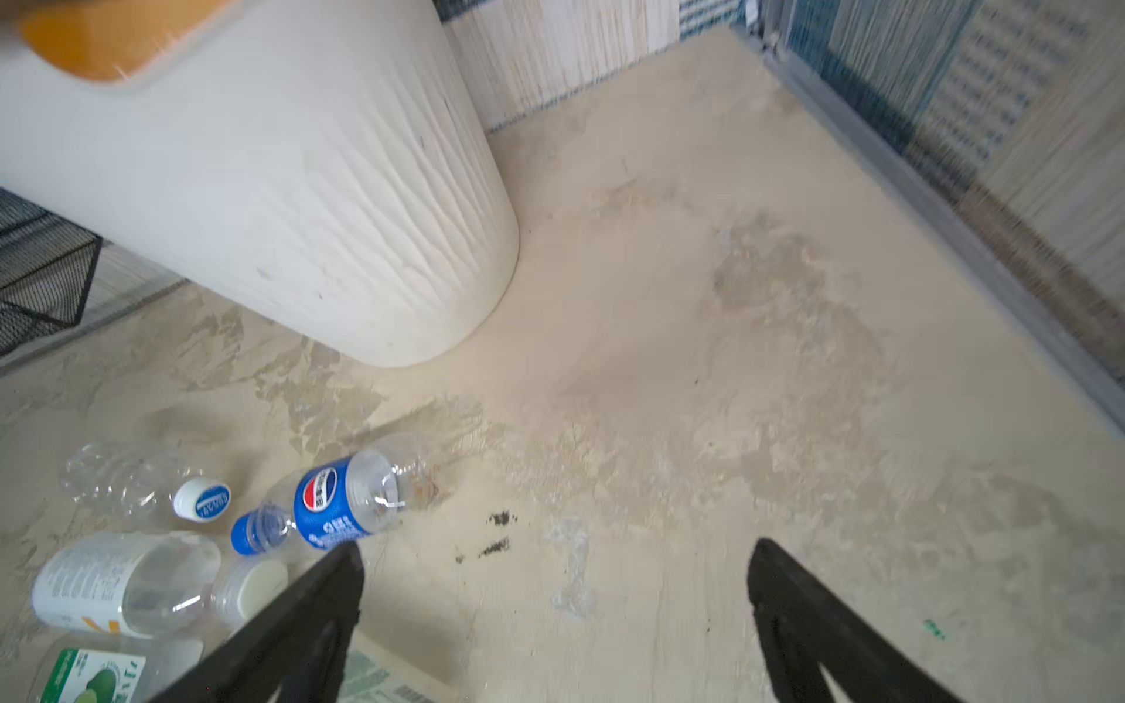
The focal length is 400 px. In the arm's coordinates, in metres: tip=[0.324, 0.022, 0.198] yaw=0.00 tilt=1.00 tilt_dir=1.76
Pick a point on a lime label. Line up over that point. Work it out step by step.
Lime label: pixel (91, 677)
Where the gripper would land: (641, 581)
Gap right in the image ~ -0.388 m
Gap up in the image ~ -0.059 m
Image right, in the arm's axes = (cos(yaw), sin(yaw)) = (cos(0.00), sin(0.00)) = (1.000, 0.000)
Image up, in the arm's axes = (-sin(yaw), cos(yaw)) = (0.000, 1.000)
Move = gap right * image right + gap up * image up = -0.388 * (1.000, 0.000) + (-0.059) * (0.000, 1.000) = (-0.388, -0.059) m
Target = tip + move = (0.324, 0.022) + (-0.388, -0.059) = (-0.064, -0.037) m
Length of the move = sqrt((-0.388)**2 + (-0.059)**2) = 0.392 m
Already lined up (within 0.02 m)? 0.392 >= 0.02, so no
